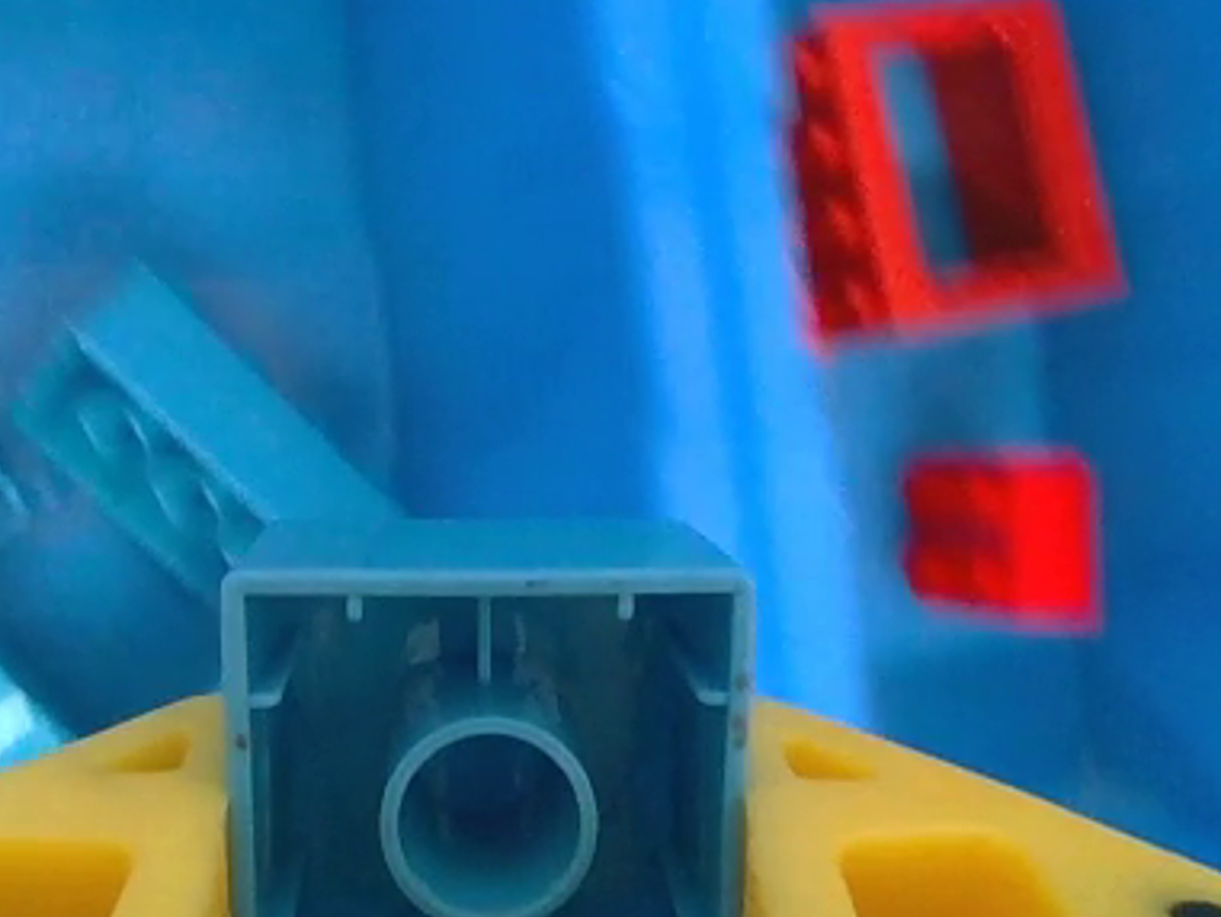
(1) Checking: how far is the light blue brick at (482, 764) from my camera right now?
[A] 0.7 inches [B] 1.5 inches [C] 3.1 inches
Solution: C
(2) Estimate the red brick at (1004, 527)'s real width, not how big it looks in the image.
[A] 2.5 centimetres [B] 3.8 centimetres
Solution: B
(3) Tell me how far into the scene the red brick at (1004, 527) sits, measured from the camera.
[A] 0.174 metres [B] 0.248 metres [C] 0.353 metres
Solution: B
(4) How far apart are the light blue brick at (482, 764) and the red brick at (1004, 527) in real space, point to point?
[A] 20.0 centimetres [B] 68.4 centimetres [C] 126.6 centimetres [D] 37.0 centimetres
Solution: A
